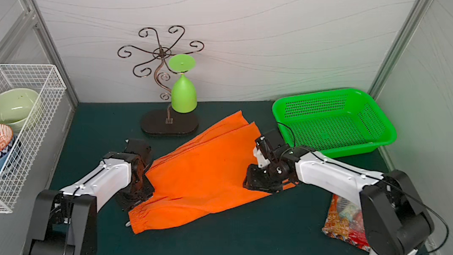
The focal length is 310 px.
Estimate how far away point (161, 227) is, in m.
0.875
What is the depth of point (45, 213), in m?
0.481
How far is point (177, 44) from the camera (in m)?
0.951
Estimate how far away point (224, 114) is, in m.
1.163
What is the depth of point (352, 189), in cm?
54.4
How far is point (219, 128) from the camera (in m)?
1.131
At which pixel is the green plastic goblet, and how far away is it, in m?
(184, 99), 0.940 m
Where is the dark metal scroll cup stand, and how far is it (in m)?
(169, 122), 1.150 m
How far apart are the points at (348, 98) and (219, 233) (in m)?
0.687
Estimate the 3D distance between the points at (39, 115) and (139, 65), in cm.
30.3
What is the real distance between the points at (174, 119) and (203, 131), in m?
0.119
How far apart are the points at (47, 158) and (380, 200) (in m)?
0.999
